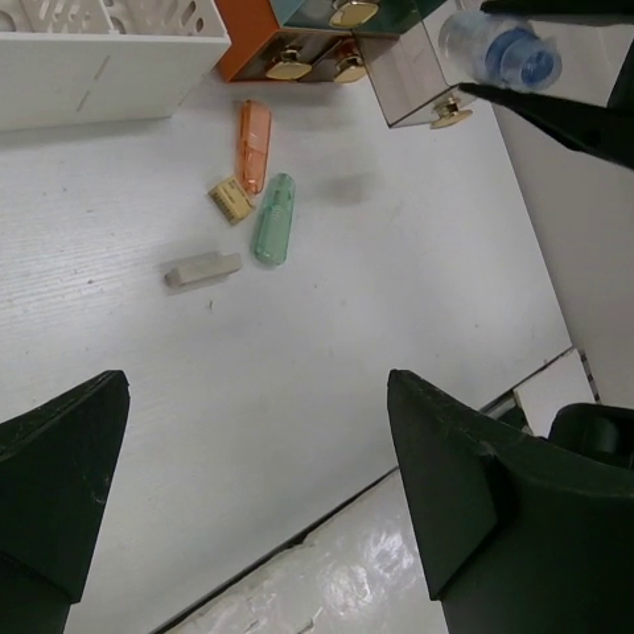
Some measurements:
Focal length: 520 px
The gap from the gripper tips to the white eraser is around 228 mm.
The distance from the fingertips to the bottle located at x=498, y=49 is 204 mm.
